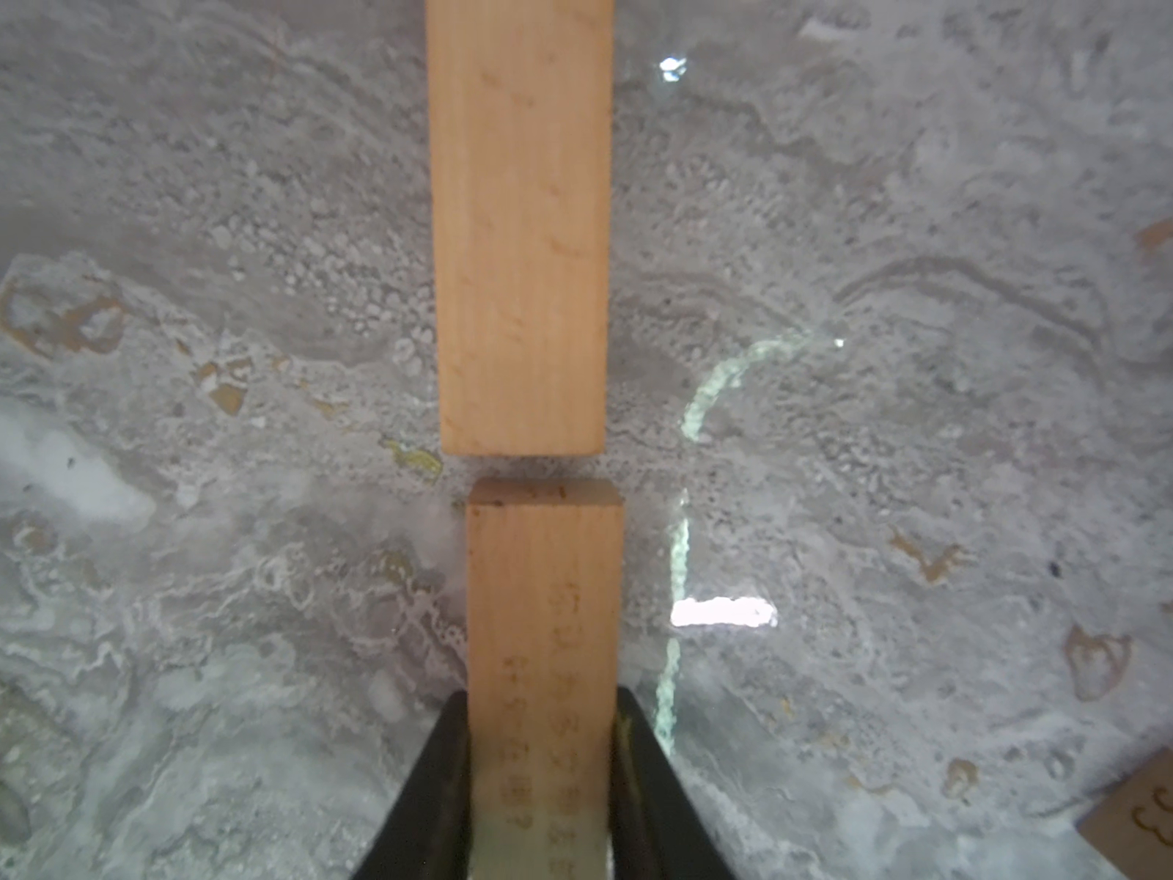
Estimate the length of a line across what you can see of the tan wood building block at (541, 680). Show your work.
Actual span ≈ 2.4 cm
Edge pixels: (468, 680), (615, 680)
Apparent span = 615 − 468 = 147 px
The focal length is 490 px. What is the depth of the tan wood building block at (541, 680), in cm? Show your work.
Distance from the camera = focal length × actual span ÷ apparent span = 490 × 2.4 ÷ 147 = 8.0 cm
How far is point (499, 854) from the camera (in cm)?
8.5
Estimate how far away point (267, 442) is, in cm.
8.7
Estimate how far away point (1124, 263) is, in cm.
8.4
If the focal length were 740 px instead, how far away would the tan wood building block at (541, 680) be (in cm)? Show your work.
Distance from the camera = focal length × actual span ÷ apparent span = 740 × 2.4 ÷ 147 = 12.1 cm
